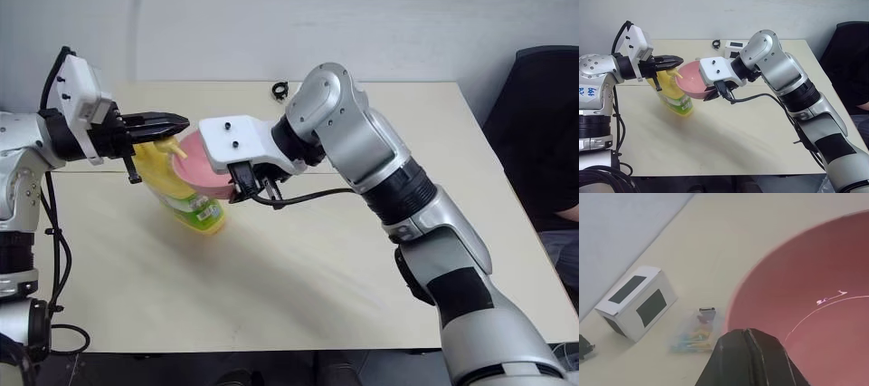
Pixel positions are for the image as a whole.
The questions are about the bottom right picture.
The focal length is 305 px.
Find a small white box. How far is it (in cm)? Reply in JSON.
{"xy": [634, 300], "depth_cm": 47.1}
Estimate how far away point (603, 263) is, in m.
0.667
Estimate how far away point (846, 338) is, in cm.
18.8
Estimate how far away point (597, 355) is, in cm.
50.9
